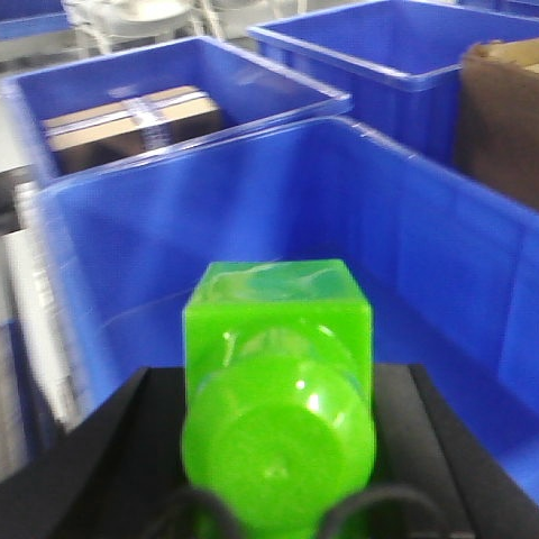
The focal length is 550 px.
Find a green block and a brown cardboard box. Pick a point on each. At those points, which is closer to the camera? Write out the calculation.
Green block: pixel (279, 432), depth ≈ 8.0 cm
Brown cardboard box: pixel (538, 139), depth ≈ 59.2 cm
Comparison: 8.0 < 59.2
Answer: green block
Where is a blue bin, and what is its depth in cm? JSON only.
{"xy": [391, 53], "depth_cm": 110.1}
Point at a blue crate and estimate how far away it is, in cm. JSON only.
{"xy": [258, 94], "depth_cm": 81.8}
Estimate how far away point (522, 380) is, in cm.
44.6
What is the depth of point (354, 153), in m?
0.589
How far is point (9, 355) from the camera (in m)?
0.558
